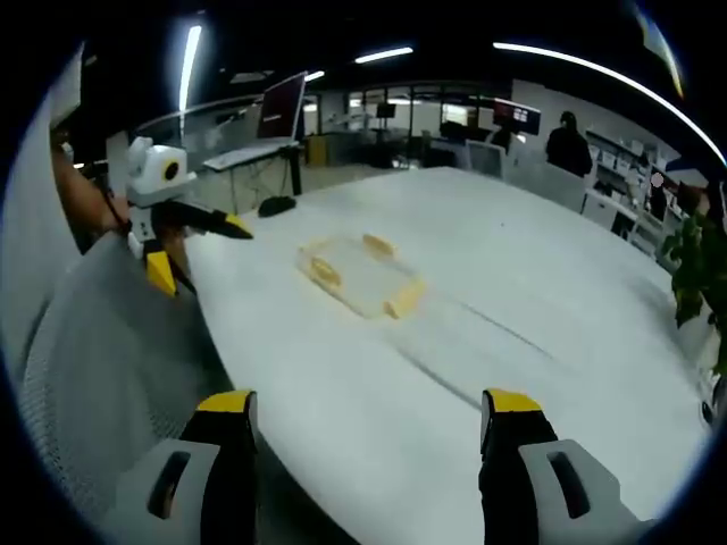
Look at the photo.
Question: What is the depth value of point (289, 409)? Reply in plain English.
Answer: Point (289, 409) has a depth from the camera of 0.179 m.

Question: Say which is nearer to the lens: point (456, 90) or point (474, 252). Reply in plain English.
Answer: Checking point (456, 90) against point (474, 252), the one with less depth is point (474, 252).

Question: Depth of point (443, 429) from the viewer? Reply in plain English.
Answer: The camera depth at point (443, 429) is 0.164 m.

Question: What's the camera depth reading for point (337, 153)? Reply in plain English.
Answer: Point (337, 153) appears at a camera distance of 4.584 m.

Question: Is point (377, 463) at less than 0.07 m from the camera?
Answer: No.

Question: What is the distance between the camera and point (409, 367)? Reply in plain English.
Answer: The picture puts point (409, 367) at a depth of 0.217 m.

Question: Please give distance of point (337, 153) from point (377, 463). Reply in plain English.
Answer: The Euclidean distance from point (337, 153) to point (377, 463) measures 5.289 m.

